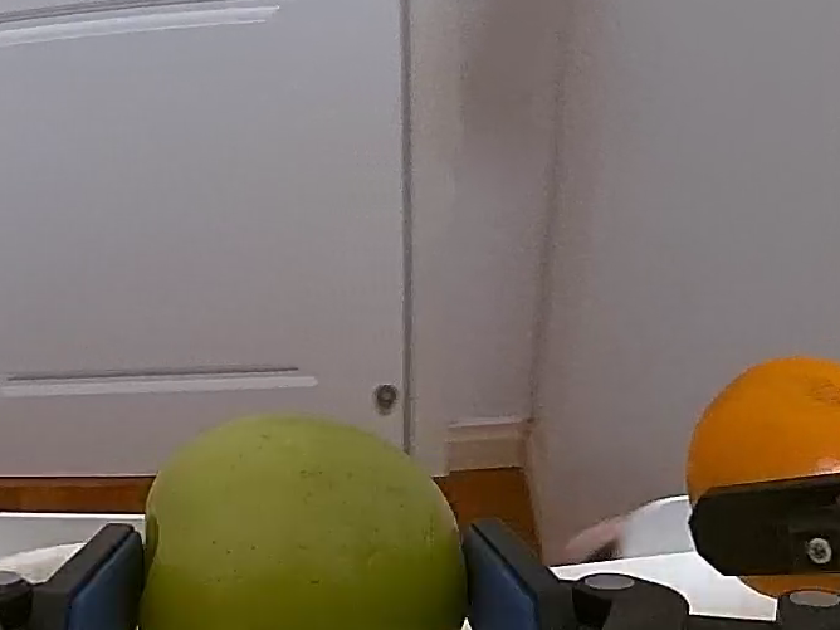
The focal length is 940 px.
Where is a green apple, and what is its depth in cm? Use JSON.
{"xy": [307, 567], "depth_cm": 12.2}
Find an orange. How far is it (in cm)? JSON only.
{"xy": [796, 414], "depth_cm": 17.1}
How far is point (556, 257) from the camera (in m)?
1.213
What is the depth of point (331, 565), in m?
0.123
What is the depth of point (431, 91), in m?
1.134
